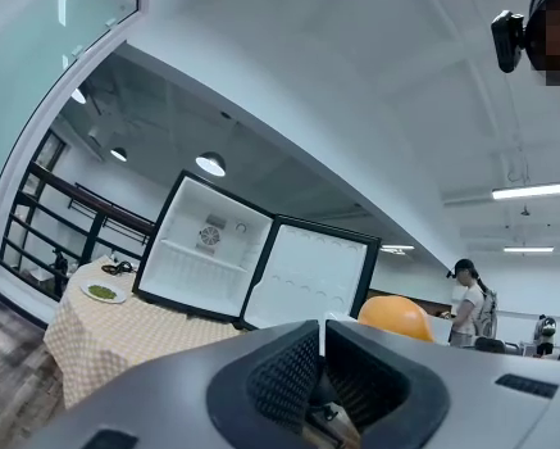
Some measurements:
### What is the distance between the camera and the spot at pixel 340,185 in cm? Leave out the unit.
211

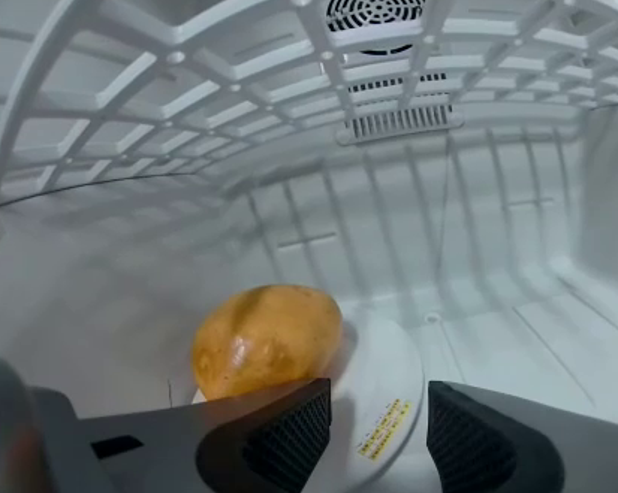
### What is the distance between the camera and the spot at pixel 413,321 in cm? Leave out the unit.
16

